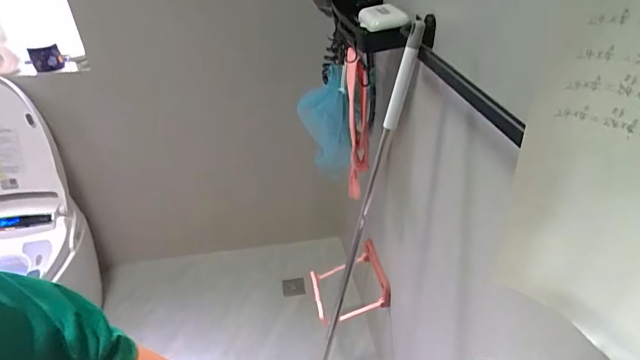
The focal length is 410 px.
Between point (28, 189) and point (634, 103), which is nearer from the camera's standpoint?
point (634, 103)

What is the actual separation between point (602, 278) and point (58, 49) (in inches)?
65.32

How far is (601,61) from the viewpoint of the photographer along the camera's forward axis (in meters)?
0.220

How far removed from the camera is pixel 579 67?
8.91 inches

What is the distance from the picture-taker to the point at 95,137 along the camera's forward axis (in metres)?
1.498

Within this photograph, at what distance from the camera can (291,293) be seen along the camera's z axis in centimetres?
170.9

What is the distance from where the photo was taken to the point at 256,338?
5.408 feet

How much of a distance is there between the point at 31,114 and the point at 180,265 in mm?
885

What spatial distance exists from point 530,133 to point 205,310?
5.400ft

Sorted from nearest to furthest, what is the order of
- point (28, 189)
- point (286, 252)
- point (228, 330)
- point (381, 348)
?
point (381, 348)
point (28, 189)
point (228, 330)
point (286, 252)

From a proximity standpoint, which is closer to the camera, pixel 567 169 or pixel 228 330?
pixel 567 169

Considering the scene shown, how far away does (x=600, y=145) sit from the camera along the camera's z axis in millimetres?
234

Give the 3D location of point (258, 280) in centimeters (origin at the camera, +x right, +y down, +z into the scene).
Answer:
(-27.9, 45.7, 186.6)

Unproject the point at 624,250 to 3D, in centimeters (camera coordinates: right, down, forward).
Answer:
(17.9, 4.2, 24.0)

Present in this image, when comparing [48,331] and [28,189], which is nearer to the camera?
[48,331]

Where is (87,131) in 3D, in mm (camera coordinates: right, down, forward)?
(-842, -177, 1484)

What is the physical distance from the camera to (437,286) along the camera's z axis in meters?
1.135

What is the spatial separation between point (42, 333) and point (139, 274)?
1757 mm

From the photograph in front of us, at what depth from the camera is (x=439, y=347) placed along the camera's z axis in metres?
1.132

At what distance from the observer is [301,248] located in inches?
74.32

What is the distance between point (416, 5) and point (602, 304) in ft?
2.730

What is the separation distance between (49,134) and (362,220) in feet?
4.116

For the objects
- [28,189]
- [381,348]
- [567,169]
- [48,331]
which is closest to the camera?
[567,169]
